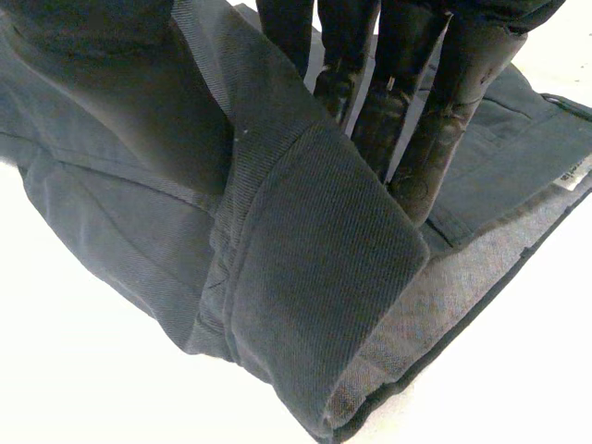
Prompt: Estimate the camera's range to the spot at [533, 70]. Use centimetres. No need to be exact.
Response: 53 cm.

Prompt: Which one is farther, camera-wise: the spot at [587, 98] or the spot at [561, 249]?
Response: The spot at [587, 98].

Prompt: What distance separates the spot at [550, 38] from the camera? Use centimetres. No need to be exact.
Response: 50 cm.

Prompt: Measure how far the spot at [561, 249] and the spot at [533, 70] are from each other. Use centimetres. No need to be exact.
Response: 43 cm.

